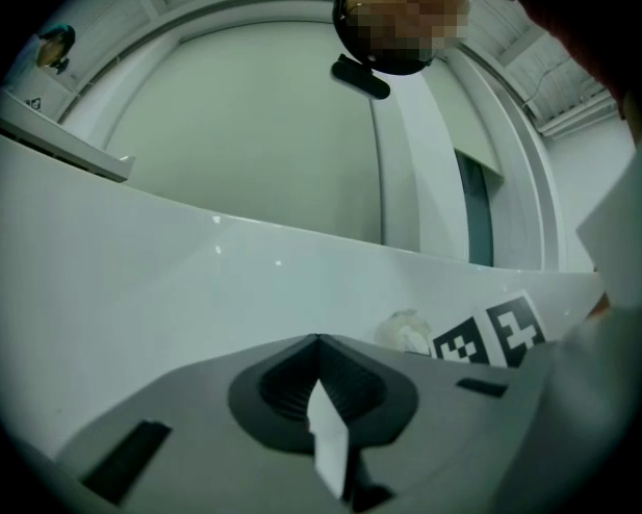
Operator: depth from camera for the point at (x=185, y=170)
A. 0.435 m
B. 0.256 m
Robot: A
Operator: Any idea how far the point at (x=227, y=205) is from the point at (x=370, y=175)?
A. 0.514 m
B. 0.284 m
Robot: A
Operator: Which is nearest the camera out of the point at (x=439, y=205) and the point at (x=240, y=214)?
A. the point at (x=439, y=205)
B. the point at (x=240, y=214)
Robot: A
